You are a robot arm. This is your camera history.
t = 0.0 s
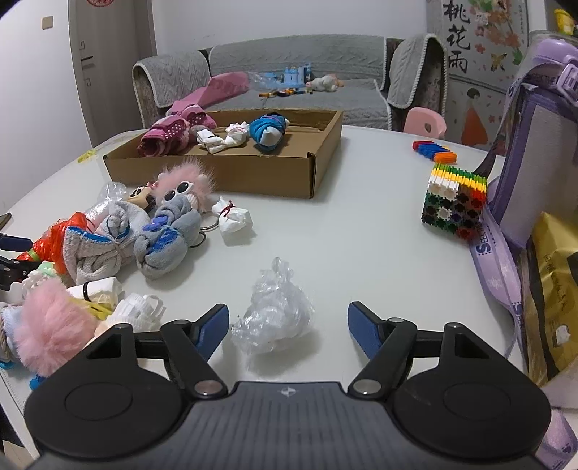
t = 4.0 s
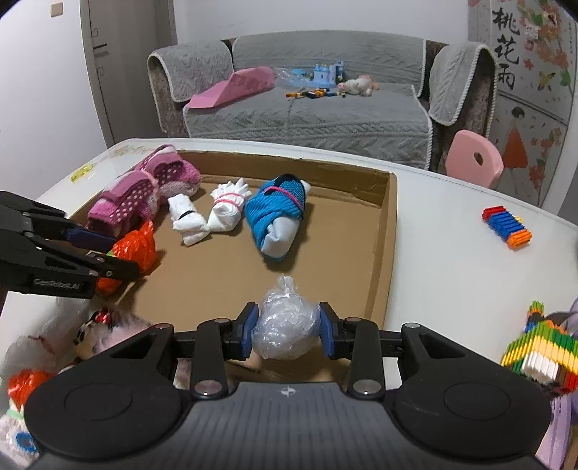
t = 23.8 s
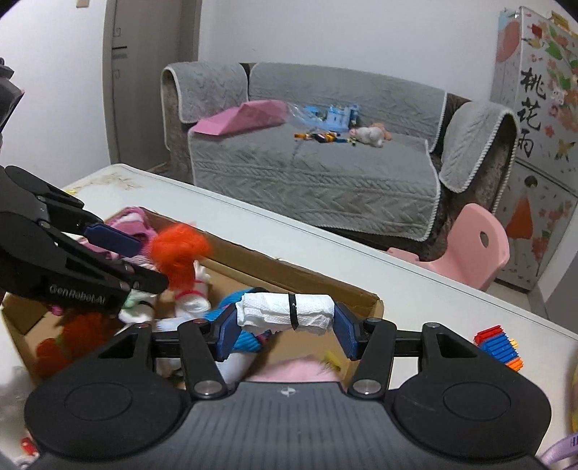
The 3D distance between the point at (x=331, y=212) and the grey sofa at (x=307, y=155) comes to 23.9 cm.
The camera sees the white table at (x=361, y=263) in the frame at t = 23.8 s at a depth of 33.4 cm.
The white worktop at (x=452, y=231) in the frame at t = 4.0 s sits 25.9 cm from the camera.
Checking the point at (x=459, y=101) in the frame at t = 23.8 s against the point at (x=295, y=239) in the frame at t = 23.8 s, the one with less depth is the point at (x=295, y=239) in the frame at t = 23.8 s.
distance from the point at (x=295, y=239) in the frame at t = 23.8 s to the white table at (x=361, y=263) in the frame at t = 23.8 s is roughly 9.4 cm
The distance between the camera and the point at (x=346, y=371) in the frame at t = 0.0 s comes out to 13.7 cm.
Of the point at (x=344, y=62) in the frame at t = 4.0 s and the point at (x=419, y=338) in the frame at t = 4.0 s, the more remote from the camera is the point at (x=344, y=62) in the frame at t = 4.0 s.
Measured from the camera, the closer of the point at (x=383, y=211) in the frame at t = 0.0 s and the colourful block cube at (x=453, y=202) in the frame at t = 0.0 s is the colourful block cube at (x=453, y=202) in the frame at t = 0.0 s.
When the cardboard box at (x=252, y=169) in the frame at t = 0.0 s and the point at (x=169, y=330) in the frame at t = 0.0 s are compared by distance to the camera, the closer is the point at (x=169, y=330) in the frame at t = 0.0 s.
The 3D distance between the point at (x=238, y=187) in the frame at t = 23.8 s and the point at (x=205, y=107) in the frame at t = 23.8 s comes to 50.5 cm.
